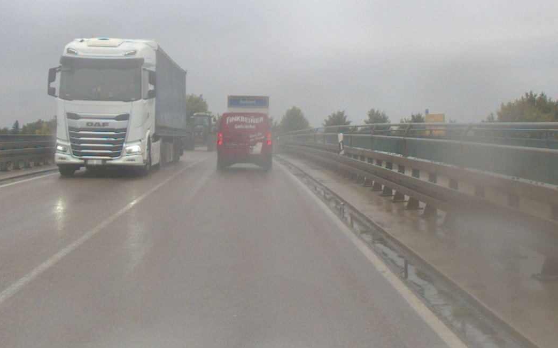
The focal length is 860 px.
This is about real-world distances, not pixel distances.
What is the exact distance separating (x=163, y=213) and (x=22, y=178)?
1038 centimetres

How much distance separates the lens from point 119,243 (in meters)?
10.7

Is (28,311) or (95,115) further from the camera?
(95,115)

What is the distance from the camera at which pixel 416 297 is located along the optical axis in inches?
297

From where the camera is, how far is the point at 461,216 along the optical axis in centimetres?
1214

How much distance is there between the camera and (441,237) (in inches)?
423

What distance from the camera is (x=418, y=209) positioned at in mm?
14224

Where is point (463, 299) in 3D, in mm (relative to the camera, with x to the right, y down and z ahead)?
(1548, 1005, 7322)

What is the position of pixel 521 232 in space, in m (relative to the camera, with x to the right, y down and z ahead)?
(2.27, 0.53, 8.14)

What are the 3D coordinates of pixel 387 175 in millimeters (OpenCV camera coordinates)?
(2026, 29, 16192)

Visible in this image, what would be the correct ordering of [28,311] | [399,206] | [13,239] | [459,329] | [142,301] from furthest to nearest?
1. [399,206]
2. [13,239]
3. [142,301]
4. [28,311]
5. [459,329]

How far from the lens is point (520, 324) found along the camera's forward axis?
639cm

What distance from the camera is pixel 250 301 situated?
24.0ft

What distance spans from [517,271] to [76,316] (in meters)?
4.16

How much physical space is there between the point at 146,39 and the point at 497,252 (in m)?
19.8

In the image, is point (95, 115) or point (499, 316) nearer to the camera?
point (499, 316)

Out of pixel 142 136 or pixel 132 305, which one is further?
pixel 142 136

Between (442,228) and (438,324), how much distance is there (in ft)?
17.0

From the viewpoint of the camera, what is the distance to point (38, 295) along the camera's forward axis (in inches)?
293

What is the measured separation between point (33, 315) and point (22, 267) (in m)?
2.26

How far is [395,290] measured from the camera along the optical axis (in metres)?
7.84

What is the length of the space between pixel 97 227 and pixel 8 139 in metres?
17.8

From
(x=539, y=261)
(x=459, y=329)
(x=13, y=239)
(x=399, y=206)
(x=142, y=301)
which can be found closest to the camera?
(x=459, y=329)
